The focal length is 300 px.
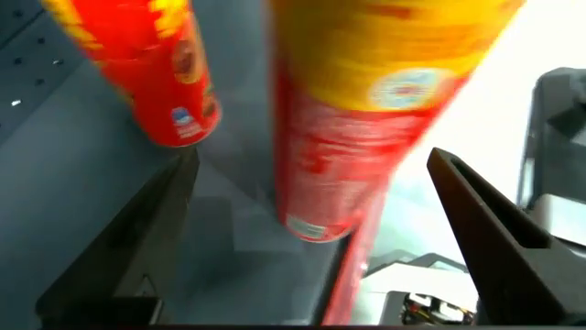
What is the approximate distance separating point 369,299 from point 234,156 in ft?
2.598

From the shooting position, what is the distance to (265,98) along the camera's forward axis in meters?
0.275

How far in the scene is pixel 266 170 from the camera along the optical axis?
0.797 ft

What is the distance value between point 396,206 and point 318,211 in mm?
1115

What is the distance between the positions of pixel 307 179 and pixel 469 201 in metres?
0.065

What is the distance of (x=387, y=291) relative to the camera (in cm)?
89.0

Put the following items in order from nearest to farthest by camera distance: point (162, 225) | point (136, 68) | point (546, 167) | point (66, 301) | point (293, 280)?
point (66, 301)
point (162, 225)
point (136, 68)
point (293, 280)
point (546, 167)

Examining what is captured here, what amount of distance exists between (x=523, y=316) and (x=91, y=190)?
270 mm

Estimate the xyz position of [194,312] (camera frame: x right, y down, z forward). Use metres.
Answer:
(-0.067, 0.098, 0.203)

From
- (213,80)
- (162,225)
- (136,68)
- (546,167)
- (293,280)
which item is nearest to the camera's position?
(162,225)

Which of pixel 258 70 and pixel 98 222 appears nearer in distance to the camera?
pixel 98 222

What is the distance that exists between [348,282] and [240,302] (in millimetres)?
79

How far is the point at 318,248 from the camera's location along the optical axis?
22.3 centimetres

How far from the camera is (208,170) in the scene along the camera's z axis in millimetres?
242

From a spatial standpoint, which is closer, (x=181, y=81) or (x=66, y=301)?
(x=66, y=301)

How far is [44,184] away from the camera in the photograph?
0.771 ft

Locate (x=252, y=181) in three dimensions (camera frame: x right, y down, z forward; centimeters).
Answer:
(-3.2, 1.0, 24.0)

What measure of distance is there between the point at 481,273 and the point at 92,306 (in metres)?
0.104

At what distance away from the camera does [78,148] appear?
24.9cm

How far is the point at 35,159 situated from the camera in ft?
0.803

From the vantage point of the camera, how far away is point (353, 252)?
0.224 meters

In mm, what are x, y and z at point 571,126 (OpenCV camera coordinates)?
(351, -53, 371)

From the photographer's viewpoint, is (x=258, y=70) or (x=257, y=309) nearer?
(x=257, y=309)
